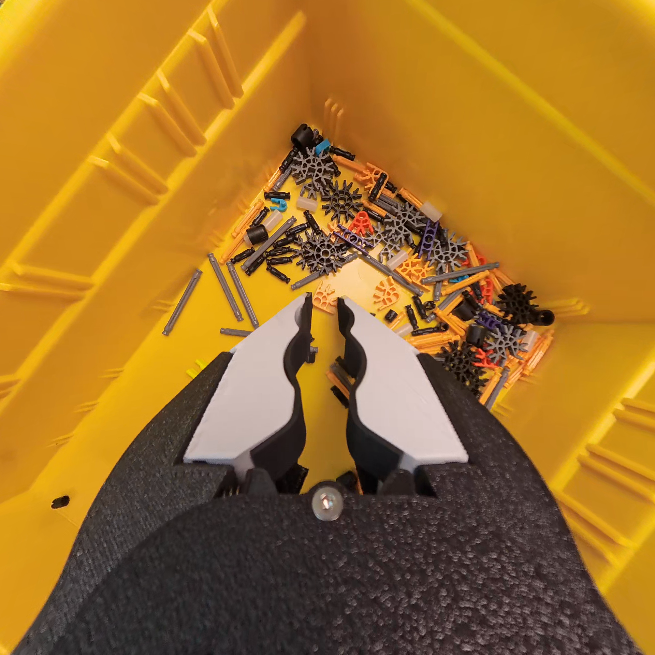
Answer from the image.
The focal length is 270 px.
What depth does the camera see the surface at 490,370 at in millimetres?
159
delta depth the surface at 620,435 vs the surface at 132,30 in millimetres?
35
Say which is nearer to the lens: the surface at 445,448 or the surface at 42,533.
surface at 445,448
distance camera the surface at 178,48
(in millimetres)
80
